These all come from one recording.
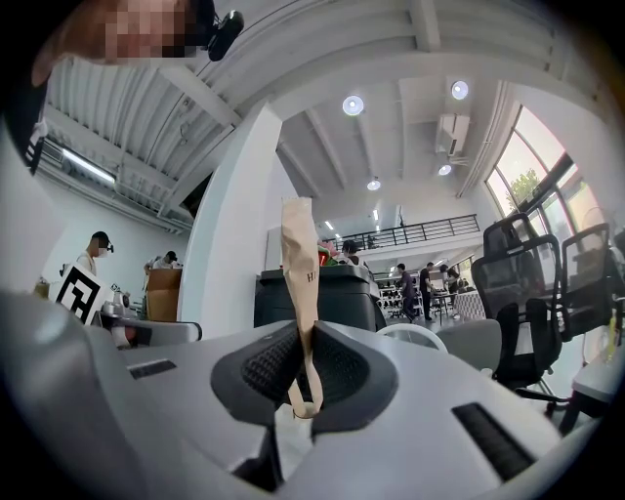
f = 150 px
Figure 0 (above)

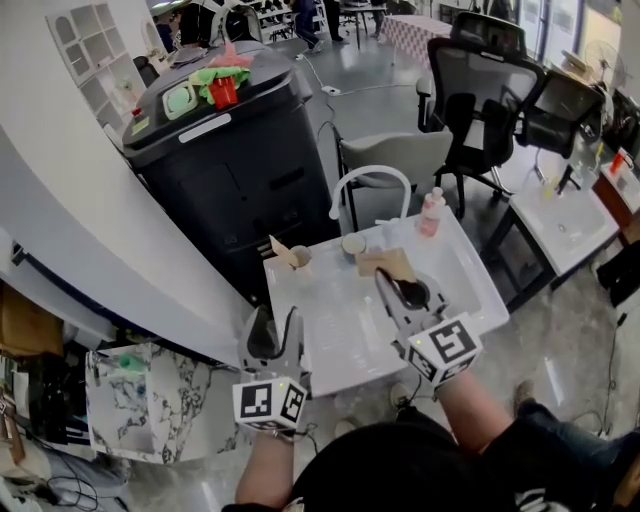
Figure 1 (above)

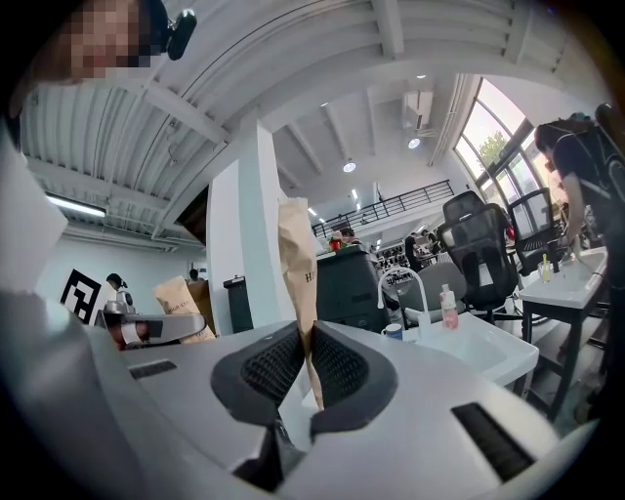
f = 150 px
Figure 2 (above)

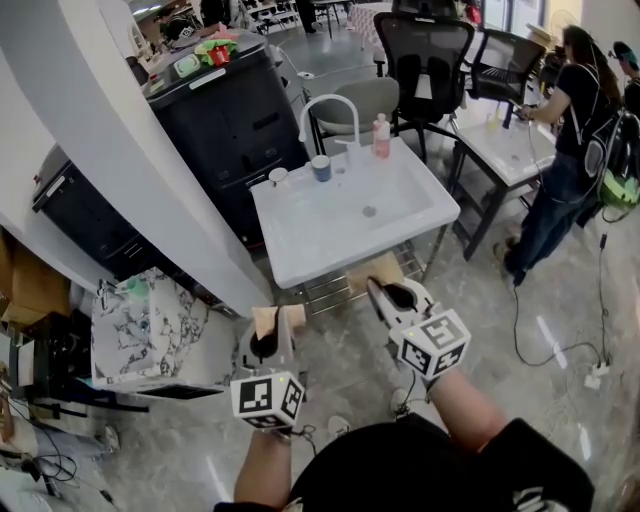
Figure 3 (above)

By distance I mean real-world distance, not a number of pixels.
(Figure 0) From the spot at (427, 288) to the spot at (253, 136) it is 495cm.
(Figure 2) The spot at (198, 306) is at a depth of 125cm.
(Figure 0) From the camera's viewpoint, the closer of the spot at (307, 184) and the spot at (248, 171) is the spot at (248, 171).
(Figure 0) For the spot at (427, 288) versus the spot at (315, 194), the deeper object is the spot at (315, 194).
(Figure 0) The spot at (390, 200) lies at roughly 543cm from the camera.
